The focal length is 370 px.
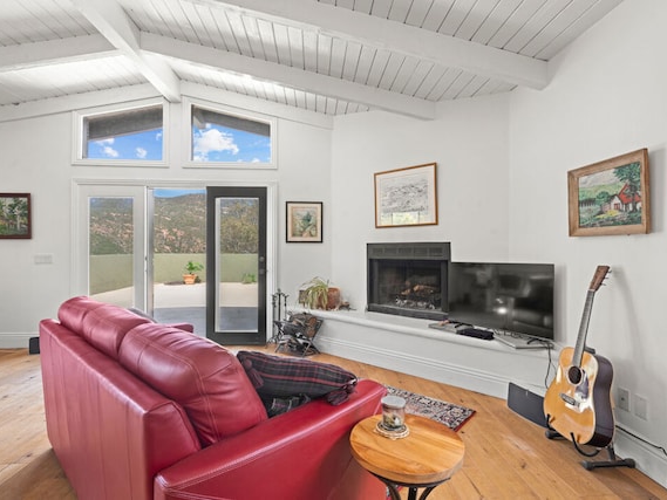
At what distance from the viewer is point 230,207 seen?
4583mm

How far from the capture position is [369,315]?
13.0 ft

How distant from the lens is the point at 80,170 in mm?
4591

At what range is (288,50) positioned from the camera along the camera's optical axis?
3.27m

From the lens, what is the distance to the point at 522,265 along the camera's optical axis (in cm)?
282

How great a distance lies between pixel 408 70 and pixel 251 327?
3.32 meters

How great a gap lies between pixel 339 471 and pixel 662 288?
187cm

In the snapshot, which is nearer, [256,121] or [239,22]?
[239,22]

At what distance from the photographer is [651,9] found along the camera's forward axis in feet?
6.32

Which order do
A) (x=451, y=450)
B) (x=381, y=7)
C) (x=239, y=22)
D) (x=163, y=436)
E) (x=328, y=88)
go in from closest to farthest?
(x=163, y=436) → (x=451, y=450) → (x=381, y=7) → (x=239, y=22) → (x=328, y=88)

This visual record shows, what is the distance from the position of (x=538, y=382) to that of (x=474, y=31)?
259 cm

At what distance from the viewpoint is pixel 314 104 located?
436 cm

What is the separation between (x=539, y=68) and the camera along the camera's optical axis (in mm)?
2790

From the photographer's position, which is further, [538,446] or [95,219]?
[95,219]

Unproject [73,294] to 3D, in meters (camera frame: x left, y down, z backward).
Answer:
(3.07, 0.53, -4.52)

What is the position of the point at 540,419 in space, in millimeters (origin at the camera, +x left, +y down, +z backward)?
(-1383, 1131, -2404)

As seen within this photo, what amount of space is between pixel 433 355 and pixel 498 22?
2613 mm

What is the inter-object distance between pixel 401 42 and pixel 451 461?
2.59 m

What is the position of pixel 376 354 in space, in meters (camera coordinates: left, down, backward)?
(-0.44, 1.04, -3.69)

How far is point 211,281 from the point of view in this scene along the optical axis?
14.8 feet

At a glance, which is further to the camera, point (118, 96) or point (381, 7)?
point (118, 96)

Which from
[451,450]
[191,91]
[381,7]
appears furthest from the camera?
[191,91]

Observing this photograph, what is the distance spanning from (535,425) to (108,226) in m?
4.86
